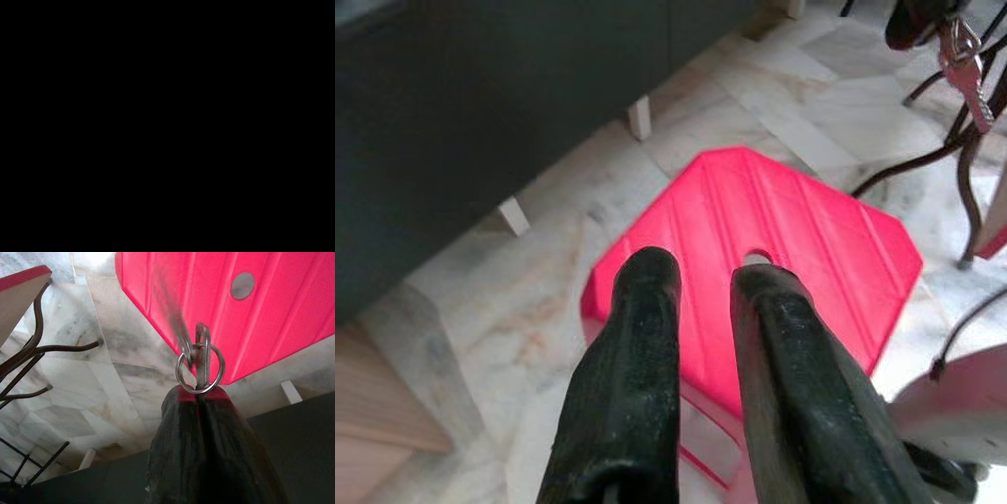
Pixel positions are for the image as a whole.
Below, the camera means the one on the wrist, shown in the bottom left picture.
Query: How far apart, point to point, are the spot at [71, 408] and the spot at [42, 271]? Give it in mm. Leave out the unit.
Result: 815
Query: Need depth of the spot at [48, 396] from the camera. Give it in mm. Leave out the unit.
Result: 1099
Query: How big is the depth gap between the spot at [94, 414] and the spot at [143, 270]? Give it in mm. Leave out the unit.
Result: 858
Query: Tell which is farther away: the spot at [42, 271] or the spot at [54, 348].
Result: spot at [54, 348]
Query: Estimate the distance from the camera to the spot at [71, 408]. Give it in mm. Leave out the unit.
Result: 1129
